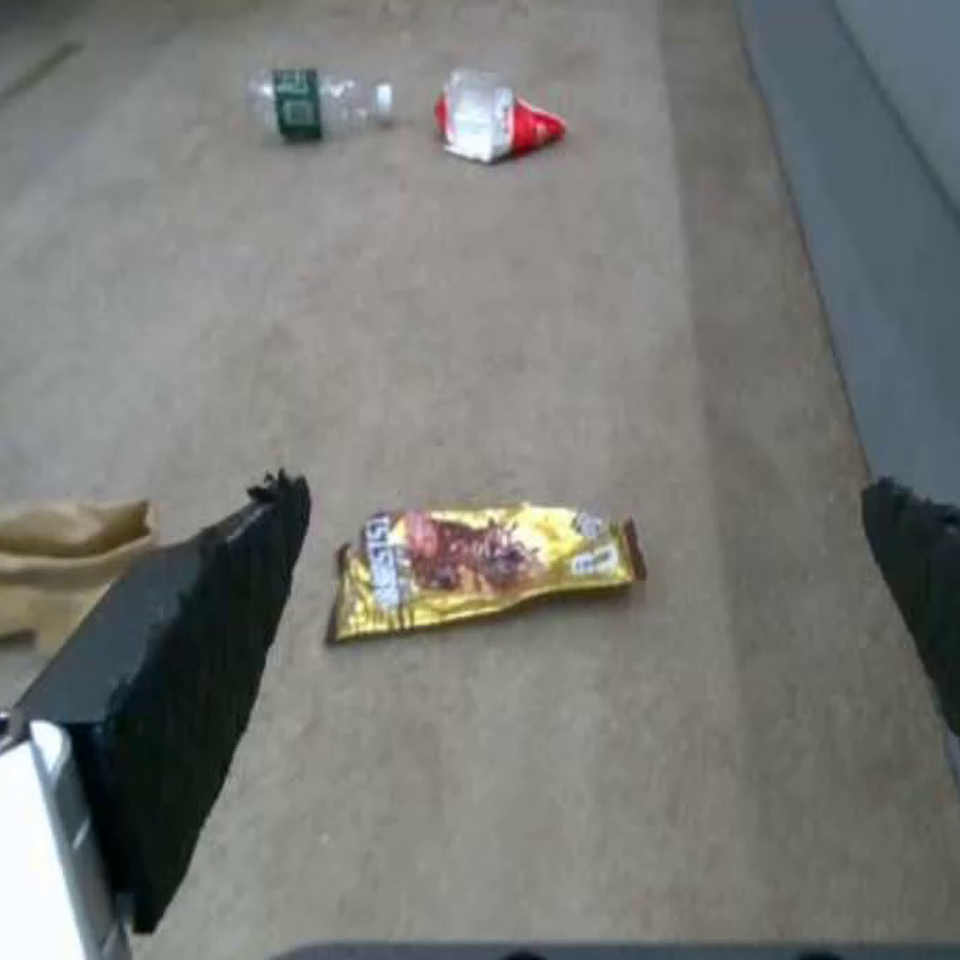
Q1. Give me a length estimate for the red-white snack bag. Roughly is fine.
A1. 119mm

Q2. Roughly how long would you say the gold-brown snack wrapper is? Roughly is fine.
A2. 196mm

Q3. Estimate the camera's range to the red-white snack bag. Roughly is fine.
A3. 819mm

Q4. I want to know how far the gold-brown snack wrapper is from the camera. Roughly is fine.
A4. 451mm

